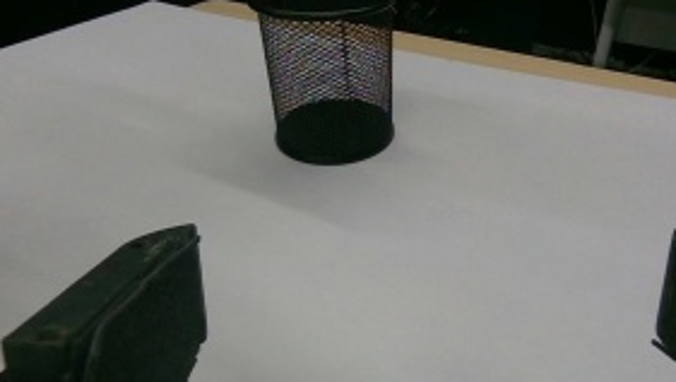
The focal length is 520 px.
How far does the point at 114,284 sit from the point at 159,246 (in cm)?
1.3

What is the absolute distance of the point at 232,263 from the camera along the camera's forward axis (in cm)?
27.2

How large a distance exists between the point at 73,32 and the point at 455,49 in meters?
0.403

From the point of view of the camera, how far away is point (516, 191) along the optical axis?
305mm

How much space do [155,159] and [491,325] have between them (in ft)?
0.810

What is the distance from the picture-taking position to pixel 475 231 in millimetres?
277

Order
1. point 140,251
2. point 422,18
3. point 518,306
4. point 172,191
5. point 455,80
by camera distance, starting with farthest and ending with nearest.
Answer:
point 422,18 > point 455,80 > point 172,191 > point 518,306 > point 140,251

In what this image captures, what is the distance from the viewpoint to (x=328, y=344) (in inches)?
8.85

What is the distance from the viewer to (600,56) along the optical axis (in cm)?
154.5

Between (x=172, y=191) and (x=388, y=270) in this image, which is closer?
(x=388, y=270)

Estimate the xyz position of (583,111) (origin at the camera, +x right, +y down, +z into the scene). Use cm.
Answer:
(18.3, -5.9, 37.6)

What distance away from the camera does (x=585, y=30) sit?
177.7cm

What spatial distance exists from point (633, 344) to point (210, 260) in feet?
0.672

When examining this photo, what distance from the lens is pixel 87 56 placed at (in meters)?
0.524

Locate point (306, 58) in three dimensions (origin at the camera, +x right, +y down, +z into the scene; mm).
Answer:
(-17, -74, 301)

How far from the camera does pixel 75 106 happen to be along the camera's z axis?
17.14 inches

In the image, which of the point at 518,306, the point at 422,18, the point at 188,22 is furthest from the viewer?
the point at 422,18

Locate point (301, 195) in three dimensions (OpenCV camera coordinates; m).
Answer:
(-0.021, 0.003, 0.316)

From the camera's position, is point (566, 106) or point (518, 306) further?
point (566, 106)

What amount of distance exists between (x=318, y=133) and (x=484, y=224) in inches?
4.63

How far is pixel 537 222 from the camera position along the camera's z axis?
280 millimetres

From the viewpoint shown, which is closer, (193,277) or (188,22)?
(193,277)

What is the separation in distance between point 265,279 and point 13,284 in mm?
126
